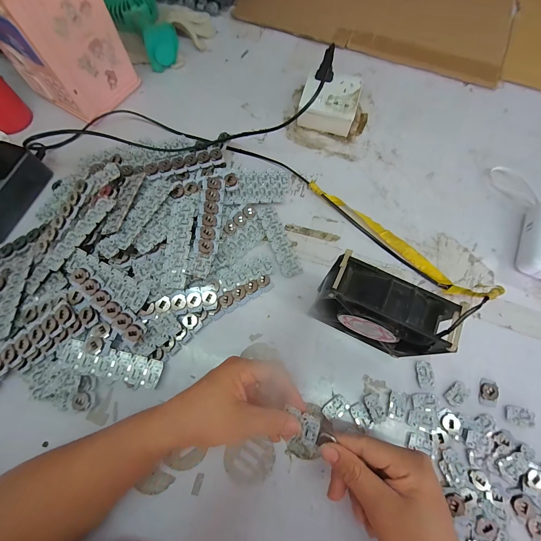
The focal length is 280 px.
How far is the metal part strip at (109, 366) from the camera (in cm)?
31.2
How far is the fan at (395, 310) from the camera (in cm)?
29.3
